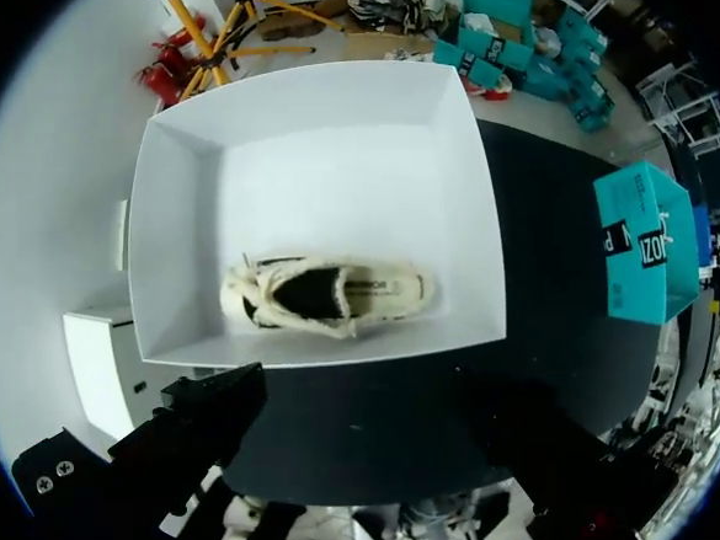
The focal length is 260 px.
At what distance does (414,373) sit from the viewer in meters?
0.342

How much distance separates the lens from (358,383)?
34.0 cm

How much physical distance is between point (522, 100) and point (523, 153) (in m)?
1.347

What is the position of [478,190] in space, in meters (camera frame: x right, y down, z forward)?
(0.117, -0.080, 0.231)

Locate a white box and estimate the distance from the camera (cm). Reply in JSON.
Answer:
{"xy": [177, 223], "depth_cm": 29.3}

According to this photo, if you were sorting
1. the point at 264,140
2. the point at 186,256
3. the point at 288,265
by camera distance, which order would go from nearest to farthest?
the point at 288,265 → the point at 186,256 → the point at 264,140

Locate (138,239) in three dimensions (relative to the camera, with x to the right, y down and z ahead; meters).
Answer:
(-0.249, -0.037, 0.213)

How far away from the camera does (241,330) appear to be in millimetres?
339

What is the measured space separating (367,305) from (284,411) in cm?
20.8

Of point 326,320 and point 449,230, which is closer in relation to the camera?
point 326,320

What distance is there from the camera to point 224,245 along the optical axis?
0.340 m

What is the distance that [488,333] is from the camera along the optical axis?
0.220 m

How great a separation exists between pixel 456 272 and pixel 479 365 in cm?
15.3

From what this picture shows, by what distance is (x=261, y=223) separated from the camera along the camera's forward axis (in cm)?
34.2

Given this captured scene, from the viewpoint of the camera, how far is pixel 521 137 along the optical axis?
0.355 m

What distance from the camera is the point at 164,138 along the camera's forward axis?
9.50 inches

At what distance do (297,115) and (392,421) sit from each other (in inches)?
17.93

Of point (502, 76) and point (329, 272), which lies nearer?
point (329, 272)
